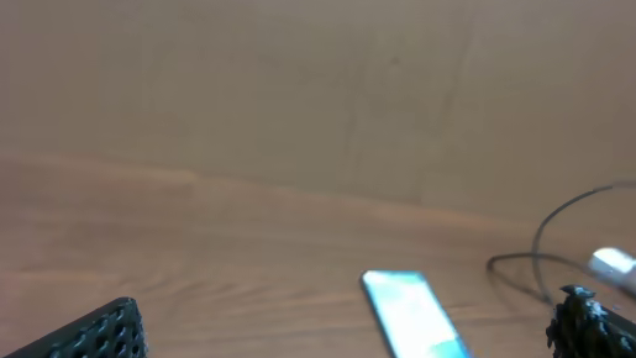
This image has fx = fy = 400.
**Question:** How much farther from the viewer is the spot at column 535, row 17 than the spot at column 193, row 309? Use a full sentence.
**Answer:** Compared with the spot at column 193, row 309, the spot at column 535, row 17 is farther from the lens by 237 millimeters.

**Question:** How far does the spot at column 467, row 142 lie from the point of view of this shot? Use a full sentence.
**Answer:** Relative to the camera, the spot at column 467, row 142 sits at a depth of 666 millimeters.

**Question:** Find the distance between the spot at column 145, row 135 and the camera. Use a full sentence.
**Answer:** From the viewpoint of this photo, the spot at column 145, row 135 is 591 millimeters away.

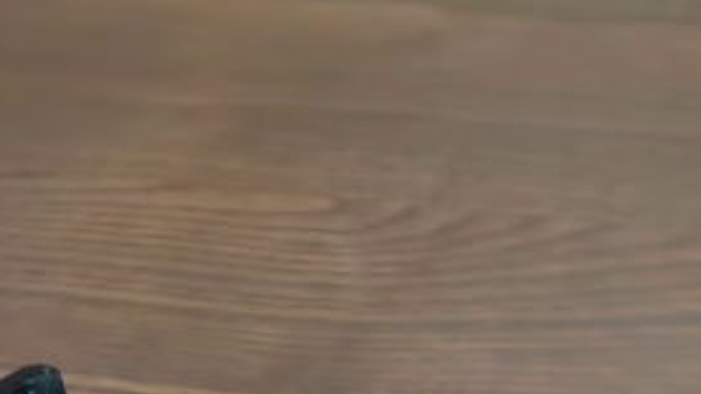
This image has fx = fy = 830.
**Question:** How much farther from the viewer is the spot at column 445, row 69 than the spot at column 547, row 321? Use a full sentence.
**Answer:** Compared with the spot at column 547, row 321, the spot at column 445, row 69 is farther from the lens by 182 millimeters.

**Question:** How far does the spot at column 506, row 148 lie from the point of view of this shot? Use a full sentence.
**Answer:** Relative to the camera, the spot at column 506, row 148 sits at a depth of 445 millimeters.

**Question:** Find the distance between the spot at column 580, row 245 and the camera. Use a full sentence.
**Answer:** From the viewpoint of this photo, the spot at column 580, row 245 is 378 millimeters away.

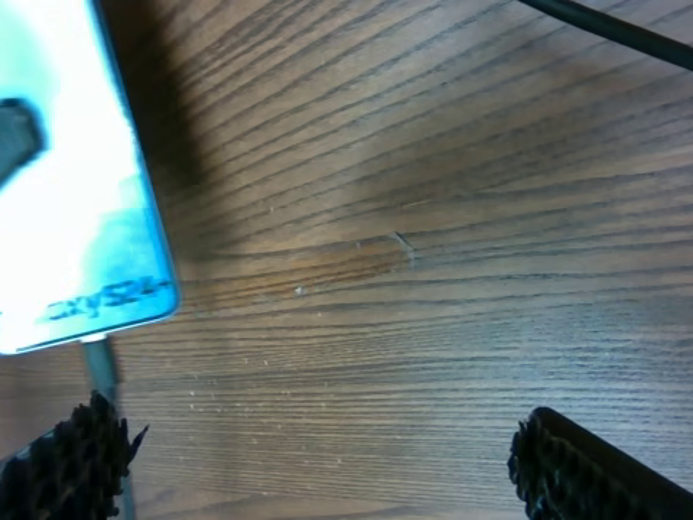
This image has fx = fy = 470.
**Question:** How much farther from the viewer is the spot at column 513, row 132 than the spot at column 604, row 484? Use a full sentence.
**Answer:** Compared with the spot at column 604, row 484, the spot at column 513, row 132 is farther from the lens by 99 millimeters.

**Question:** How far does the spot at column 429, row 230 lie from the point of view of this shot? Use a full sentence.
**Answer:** Relative to the camera, the spot at column 429, row 230 sits at a depth of 196 millimeters.

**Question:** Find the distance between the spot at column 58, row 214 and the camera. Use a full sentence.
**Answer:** From the viewpoint of this photo, the spot at column 58, row 214 is 164 millimeters away.

